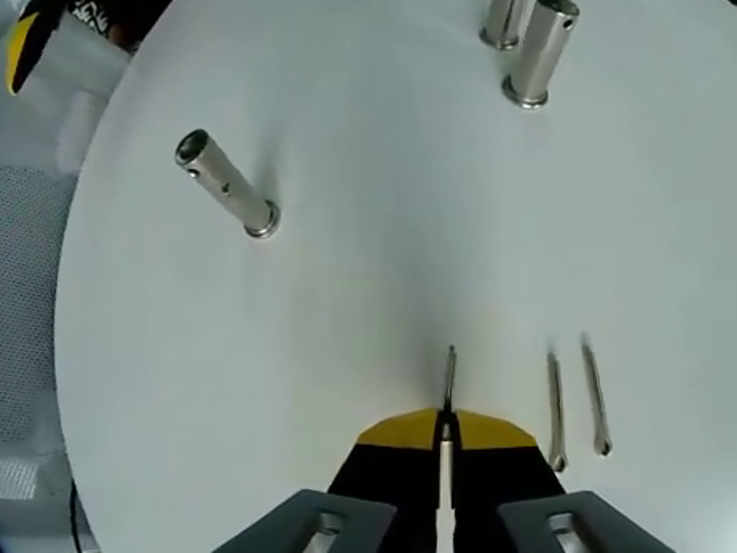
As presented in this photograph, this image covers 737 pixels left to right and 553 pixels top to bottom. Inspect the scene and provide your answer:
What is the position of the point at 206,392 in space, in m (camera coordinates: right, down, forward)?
(-0.077, 0.053, 0.138)

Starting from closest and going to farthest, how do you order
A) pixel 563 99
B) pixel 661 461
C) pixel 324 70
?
pixel 661 461
pixel 563 99
pixel 324 70

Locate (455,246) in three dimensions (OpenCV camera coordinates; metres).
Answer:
(0.036, -0.013, 0.138)

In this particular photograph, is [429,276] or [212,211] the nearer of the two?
[429,276]

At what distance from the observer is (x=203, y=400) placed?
0.450 feet

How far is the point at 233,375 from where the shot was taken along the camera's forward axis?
0.453 ft

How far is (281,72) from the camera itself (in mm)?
175

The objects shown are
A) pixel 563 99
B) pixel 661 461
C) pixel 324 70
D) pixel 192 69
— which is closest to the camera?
pixel 661 461

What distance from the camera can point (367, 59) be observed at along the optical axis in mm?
169

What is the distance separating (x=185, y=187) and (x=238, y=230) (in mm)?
49

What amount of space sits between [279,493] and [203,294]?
96 mm

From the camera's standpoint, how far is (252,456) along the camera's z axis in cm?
12.9

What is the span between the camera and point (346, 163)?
0.153 m

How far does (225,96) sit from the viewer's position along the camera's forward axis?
17.7 centimetres

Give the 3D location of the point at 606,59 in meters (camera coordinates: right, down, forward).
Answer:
(0.156, -0.151, 0.154)

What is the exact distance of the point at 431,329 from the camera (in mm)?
132

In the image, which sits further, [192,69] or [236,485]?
[192,69]

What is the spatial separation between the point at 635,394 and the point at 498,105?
0.160 meters

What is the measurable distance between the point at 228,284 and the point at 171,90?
165 millimetres

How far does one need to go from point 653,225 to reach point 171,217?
0.837 ft

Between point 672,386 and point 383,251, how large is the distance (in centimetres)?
15.6

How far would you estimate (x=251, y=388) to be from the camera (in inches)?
5.35
